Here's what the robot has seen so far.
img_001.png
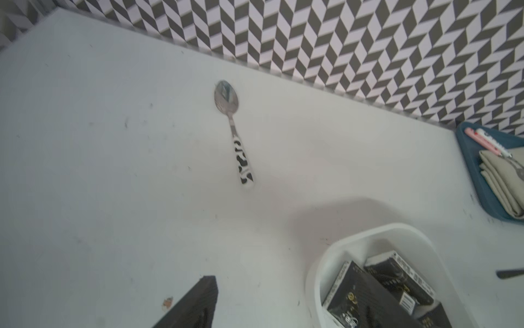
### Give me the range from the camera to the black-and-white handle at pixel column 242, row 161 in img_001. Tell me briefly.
Roughly 27.9 cm from the viewpoint.

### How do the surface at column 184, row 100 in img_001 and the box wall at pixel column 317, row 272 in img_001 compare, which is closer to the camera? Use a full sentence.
It looks like the box wall at pixel column 317, row 272 in img_001 is nearer.

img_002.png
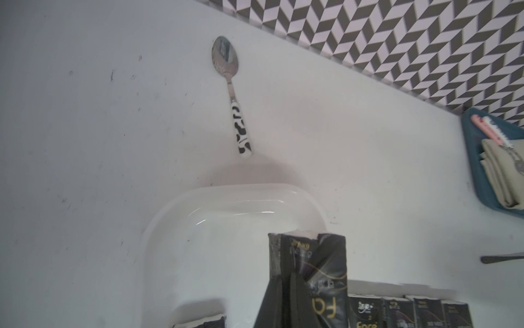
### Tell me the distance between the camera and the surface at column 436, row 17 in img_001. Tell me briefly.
The depth is 31.3 cm.

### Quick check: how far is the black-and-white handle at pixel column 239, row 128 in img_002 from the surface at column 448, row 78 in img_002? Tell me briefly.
Best guess: 47.3 cm.

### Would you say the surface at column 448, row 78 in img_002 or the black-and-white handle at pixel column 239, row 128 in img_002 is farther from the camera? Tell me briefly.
the surface at column 448, row 78 in img_002

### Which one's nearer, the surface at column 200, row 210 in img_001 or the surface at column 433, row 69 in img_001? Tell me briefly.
The surface at column 200, row 210 in img_001, it seems.

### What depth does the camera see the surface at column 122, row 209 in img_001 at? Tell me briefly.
Around 22.4 cm.

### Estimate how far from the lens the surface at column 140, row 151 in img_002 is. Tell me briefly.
I'd estimate 22.3 cm.

